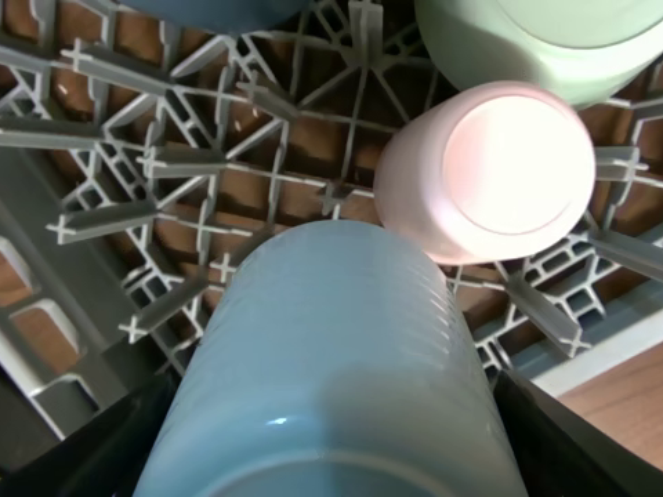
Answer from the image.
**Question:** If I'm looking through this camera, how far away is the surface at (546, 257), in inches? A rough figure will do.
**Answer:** That's 10 in.

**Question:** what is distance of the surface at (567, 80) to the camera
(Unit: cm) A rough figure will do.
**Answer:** I'd say 17 cm.

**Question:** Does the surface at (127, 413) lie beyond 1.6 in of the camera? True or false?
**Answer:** true

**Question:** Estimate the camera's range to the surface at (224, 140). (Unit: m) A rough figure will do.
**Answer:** It's roughly 0.26 m from the lens.

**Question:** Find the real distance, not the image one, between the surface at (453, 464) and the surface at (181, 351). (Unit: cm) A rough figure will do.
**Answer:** They're about 25 cm apart.

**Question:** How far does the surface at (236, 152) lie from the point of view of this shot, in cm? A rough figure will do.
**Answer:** The depth is 26 cm.

